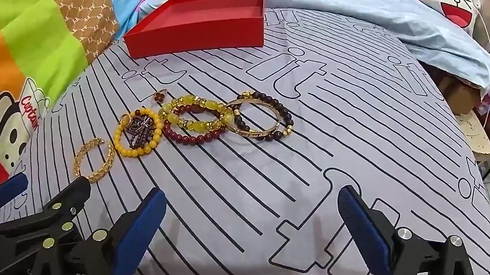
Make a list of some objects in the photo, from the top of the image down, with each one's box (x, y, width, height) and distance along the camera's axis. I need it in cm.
black bead bracelet: [232, 91, 62, 50]; 21.0 cm
gold bracelet: [226, 97, 57, 41]; 20.0 cm
dark red bead bracelet: [163, 122, 63, 24]; 20.5 cm
gold bracelet: [73, 138, 42, 45]; 17.2 cm

